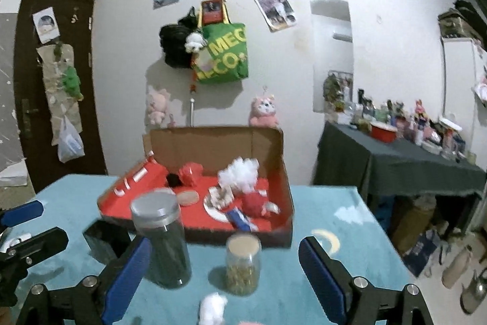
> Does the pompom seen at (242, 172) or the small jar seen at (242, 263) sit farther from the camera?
The pompom.
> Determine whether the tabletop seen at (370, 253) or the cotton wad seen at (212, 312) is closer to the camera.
The cotton wad.
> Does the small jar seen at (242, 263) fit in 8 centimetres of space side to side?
Yes.
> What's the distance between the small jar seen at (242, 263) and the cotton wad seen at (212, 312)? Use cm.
6.9 centimetres.
